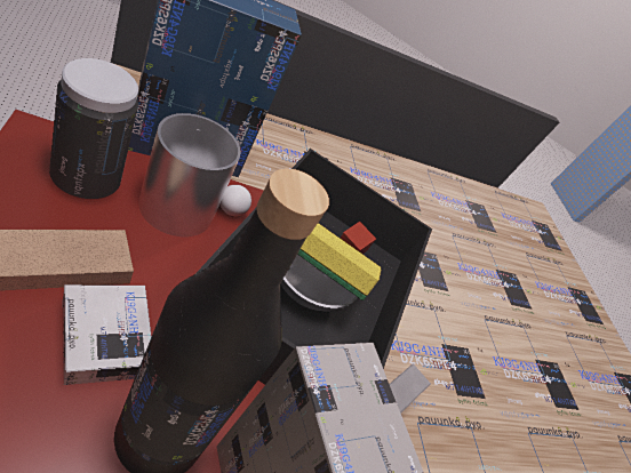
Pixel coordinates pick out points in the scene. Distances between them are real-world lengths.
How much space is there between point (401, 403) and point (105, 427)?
0.934ft

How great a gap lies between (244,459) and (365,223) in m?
0.401

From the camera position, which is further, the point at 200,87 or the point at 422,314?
the point at 422,314

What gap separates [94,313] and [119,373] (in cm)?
5.9

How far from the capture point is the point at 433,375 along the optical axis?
610mm

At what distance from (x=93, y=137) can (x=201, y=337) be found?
0.312m

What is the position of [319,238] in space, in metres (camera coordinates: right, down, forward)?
(0.004, 0.002, 0.535)

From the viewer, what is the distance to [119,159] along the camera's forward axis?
21.06 inches

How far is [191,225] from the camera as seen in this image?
1.874ft

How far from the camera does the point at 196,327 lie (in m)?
0.271

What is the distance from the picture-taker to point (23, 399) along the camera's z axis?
0.397 m

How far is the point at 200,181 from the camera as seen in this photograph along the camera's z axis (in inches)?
20.52

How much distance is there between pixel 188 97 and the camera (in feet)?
1.942

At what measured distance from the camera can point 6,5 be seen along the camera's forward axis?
179.0cm

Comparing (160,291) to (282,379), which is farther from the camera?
(160,291)

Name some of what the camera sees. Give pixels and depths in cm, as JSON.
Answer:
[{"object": "ball", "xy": [236, 200], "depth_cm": 61.2}, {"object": "box", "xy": [103, 333], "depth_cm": 43.5}, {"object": "sponge", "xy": [340, 262], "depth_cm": 53.3}, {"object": "jar", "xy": [92, 127], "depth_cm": 48.4}]

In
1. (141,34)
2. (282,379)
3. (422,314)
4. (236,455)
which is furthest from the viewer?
(141,34)

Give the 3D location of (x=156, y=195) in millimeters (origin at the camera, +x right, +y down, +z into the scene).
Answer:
(-175, -44, 545)
